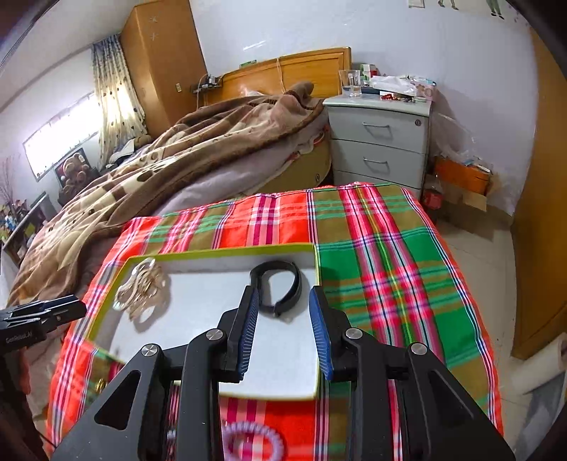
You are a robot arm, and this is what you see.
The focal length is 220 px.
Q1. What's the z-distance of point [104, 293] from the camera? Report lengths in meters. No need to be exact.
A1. 0.27 m.

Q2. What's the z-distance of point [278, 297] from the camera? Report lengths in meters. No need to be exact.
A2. 0.22 m.

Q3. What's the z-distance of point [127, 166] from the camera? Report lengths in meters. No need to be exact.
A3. 0.96 m.

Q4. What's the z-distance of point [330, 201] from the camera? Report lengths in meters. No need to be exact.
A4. 0.32 m.

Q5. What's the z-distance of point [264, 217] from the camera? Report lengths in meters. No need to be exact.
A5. 0.31 m.

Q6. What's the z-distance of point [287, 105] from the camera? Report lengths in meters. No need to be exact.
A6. 0.75 m.

